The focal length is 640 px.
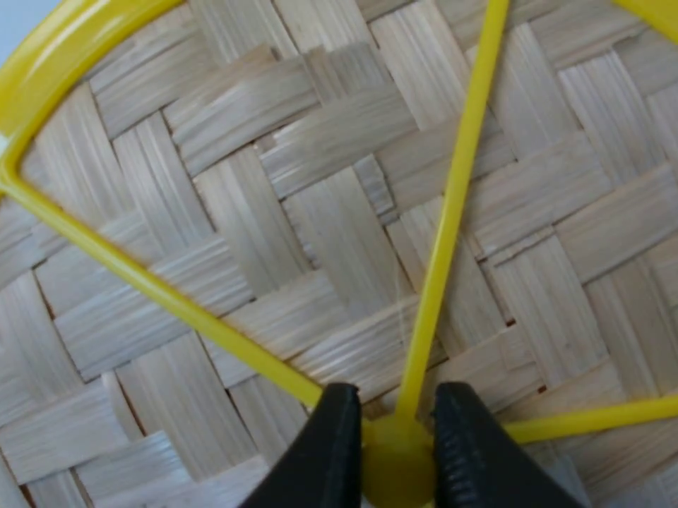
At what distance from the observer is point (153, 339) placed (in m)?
0.12

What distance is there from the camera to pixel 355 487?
0.10m

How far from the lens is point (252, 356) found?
11.7cm

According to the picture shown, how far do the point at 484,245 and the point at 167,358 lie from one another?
0.06m

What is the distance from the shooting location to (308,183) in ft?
0.38

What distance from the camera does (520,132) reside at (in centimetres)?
11.6

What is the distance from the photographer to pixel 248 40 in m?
0.12

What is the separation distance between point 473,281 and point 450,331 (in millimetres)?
10

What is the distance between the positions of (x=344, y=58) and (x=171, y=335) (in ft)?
0.20

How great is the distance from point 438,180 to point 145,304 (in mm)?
59

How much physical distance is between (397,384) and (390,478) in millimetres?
18

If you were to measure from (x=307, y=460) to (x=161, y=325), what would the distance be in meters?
0.05

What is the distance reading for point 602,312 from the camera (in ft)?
0.38

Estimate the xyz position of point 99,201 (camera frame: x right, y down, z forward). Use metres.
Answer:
(-0.044, -0.010, 0.122)

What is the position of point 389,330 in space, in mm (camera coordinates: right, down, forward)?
(9, 14, 114)

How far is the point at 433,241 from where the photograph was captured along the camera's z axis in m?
0.12

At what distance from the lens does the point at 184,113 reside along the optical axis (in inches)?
4.75

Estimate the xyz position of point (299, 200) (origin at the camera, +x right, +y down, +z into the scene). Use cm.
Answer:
(-0.7, -1.0, 11.7)
